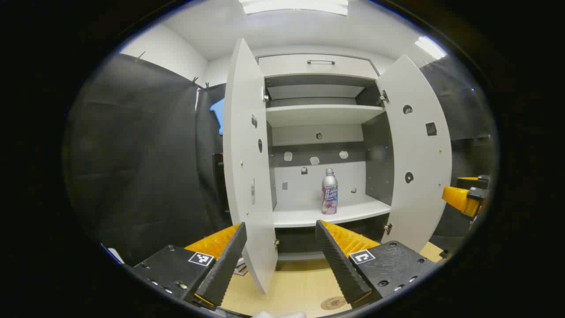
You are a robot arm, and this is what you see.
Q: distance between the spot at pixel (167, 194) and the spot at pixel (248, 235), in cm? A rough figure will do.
Around 73 centimetres

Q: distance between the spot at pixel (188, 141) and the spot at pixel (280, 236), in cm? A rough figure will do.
Around 87 centimetres

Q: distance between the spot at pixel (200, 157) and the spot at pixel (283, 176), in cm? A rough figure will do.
Around 64 centimetres

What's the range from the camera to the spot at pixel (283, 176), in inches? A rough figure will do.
Around 27 inches

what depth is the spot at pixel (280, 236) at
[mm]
Around 603 millimetres

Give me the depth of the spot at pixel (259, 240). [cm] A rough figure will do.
Around 27 centimetres

